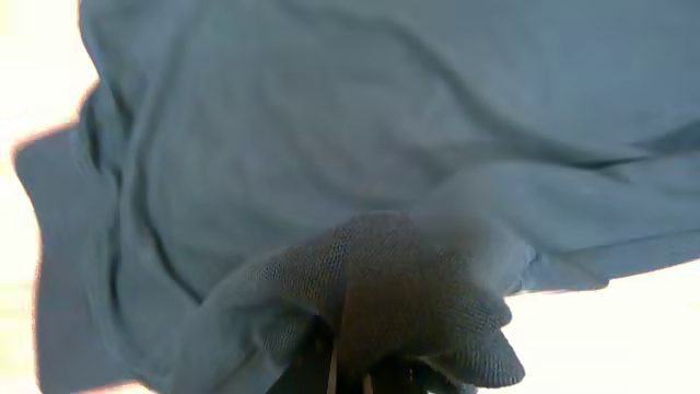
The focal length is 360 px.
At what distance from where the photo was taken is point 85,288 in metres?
0.23

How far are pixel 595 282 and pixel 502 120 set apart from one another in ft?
0.38

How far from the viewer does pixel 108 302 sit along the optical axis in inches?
8.90

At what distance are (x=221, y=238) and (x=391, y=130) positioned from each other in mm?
135

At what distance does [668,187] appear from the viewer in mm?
212

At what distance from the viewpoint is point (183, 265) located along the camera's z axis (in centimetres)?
23.1

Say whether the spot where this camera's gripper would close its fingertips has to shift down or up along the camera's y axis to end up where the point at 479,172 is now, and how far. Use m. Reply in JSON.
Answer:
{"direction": "up", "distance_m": 0.051}

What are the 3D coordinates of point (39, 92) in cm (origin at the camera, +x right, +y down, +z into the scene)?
(-23.5, -7.9, 26.5)

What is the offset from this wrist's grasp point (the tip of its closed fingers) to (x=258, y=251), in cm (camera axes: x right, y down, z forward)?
(-5.9, 0.1, 13.5)

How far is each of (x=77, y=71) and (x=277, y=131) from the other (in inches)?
6.46

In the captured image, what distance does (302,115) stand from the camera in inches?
9.86

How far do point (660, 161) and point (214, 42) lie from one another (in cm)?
31.3

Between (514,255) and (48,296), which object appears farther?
(48,296)

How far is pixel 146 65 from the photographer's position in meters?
0.26

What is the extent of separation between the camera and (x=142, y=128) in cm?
25.5

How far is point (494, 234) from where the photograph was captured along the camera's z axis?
21.6cm

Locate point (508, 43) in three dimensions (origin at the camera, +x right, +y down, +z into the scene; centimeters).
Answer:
(11.2, -11.1, 25.2)

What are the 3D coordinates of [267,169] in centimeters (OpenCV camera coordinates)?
(-5.8, -2.0, 24.5)

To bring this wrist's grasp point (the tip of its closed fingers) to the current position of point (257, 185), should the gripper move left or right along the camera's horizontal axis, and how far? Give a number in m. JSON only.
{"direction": "left", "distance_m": 0.063}

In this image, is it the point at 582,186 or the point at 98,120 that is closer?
the point at 582,186

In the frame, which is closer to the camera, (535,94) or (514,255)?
(514,255)

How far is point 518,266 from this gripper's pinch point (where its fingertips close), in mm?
149

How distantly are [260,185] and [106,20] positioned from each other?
186 mm

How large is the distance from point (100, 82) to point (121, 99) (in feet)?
0.07

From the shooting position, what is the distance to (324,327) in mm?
79
